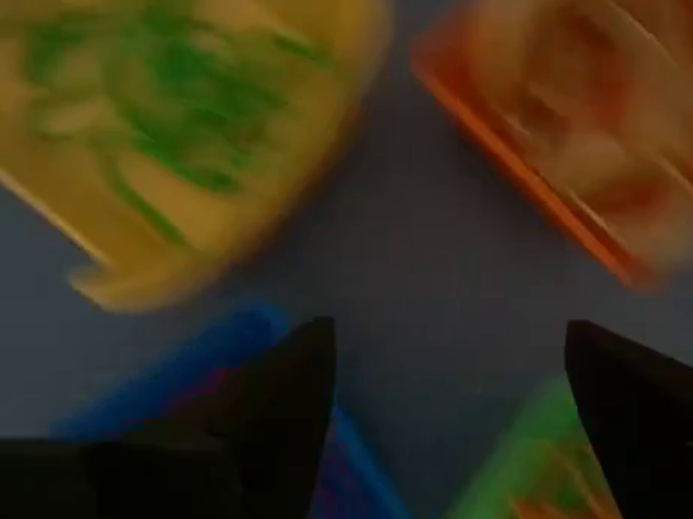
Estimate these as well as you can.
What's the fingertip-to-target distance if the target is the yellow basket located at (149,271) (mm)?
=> 142 millimeters
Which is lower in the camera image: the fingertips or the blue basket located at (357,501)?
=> the blue basket located at (357,501)
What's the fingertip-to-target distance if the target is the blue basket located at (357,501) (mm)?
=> 142 millimeters
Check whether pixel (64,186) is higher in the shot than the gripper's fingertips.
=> yes
